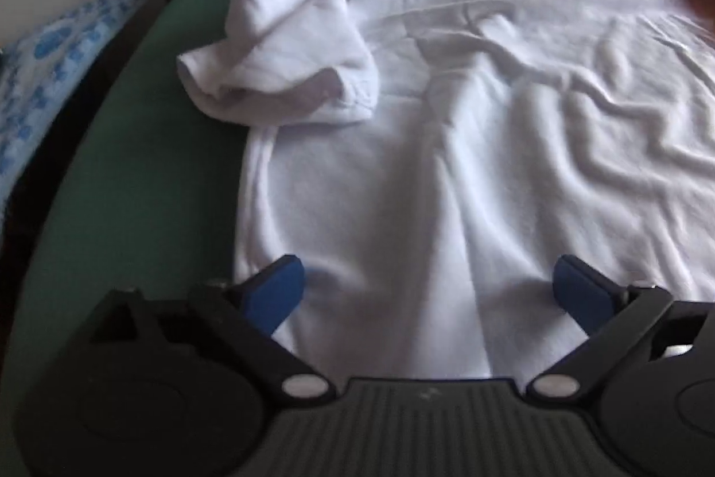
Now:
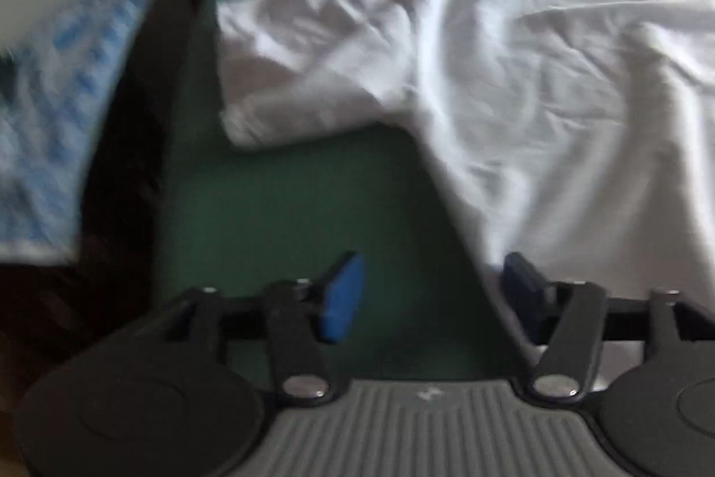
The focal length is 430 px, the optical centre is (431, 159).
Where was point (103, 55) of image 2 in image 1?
[63, 73]
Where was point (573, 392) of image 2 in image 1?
on the gripper
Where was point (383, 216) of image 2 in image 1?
[163, 292]
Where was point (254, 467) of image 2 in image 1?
on the gripper
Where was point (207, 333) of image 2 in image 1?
on the gripper
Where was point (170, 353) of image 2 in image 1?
on the gripper
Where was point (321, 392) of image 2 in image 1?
on the gripper
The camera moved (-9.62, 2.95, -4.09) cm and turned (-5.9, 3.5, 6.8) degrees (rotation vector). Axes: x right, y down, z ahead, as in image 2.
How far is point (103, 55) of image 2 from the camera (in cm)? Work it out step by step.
In image 1: (63, 73)
Lens distortion: too large to triangulate
Estimated depth ≈ 34.3 cm
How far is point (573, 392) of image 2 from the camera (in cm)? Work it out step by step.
In image 1: it moves with the camera, so can't triangulate
Estimated depth ≈ 5.8 cm
